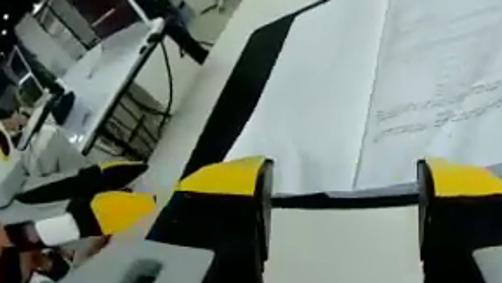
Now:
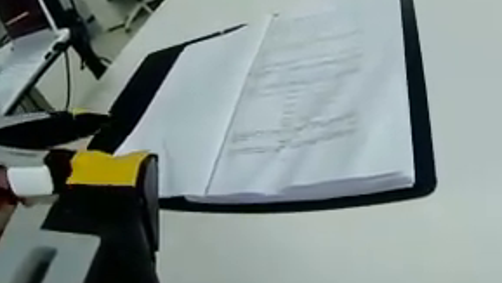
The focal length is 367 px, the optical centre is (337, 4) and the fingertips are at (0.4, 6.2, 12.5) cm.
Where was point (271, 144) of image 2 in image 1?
[429, 119]
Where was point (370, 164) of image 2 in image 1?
out of view
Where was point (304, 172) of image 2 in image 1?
[479, 149]
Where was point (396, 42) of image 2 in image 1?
out of view
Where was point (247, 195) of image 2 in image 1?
[408, 184]
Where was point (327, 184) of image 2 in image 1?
out of view
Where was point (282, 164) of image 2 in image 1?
[448, 141]
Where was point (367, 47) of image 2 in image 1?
out of view
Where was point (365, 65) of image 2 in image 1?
out of view
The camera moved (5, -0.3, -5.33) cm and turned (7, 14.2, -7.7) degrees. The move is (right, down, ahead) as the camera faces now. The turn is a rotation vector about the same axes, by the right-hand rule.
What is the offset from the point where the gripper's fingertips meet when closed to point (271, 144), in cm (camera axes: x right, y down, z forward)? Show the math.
In image 1: (429, 119)
Lens distortion: too large to triangulate
Depth ≈ 31.0 cm
Right of the camera ≈ -5.9 cm
Down from the camera ≈ 12.7 cm
Offset = (right, down, depth) - fingertips = (-5.9, 12.7, 31.0) - (0.4, 6.2, 12.5) = (-6.3, 6.5, 18.5) cm
Between the fingers? no
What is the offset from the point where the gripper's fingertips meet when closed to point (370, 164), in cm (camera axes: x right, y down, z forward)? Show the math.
In image 1: out of view, so can't triangulate
Depth ≈ 25.1 cm
Right of the camera ≈ 2.4 cm
Down from the camera ≈ 11.8 cm
Offset = (right, down, depth) - fingertips = (2.4, 11.8, 25.1) - (0.4, 6.2, 12.5) = (2.0, 5.6, 12.6) cm
Between the fingers? no
